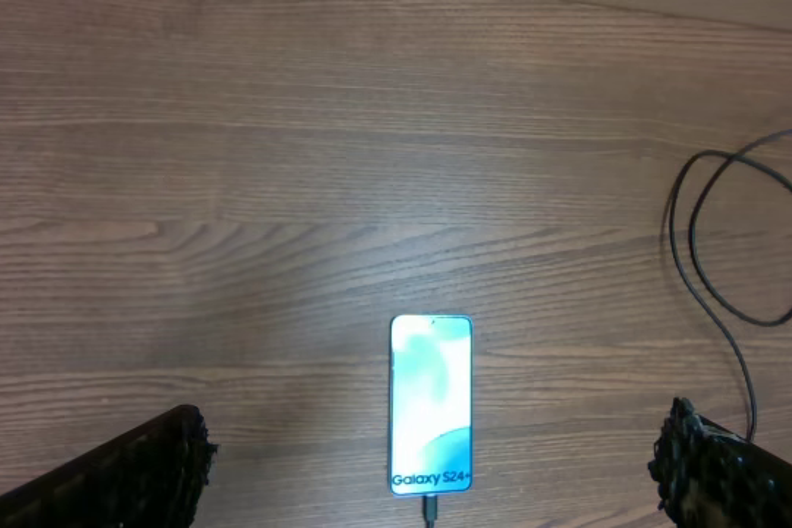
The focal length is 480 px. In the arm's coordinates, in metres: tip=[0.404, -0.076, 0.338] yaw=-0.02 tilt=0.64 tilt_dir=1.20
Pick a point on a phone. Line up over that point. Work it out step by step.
Phone: at (431, 338)
Where the gripper would land: (342, 353)
Error right in the picture: about 0.080 m
Error up in the picture: about 0.015 m
Picture right, in the arm's axes = (cos(yaw), sin(yaw)) = (cos(-0.02), sin(-0.02)) = (1.000, -0.020)
Picture up, in the arm's axes = (-sin(yaw), cos(yaw)) = (0.020, 1.000)
Move = error right * picture right + error up * picture up = 0.080 * (1.000, -0.020) + 0.015 * (0.020, 1.000) = (0.080, 0.013) m
Target = tip + move = (0.404, -0.076) + (0.080, 0.013) = (0.484, -0.063) m
Length of the move = sqrt(0.080^2 + 0.013^2) = 0.081 m
Lined up before the move (within 0.02 m)? 0.081 >= 0.02, so no
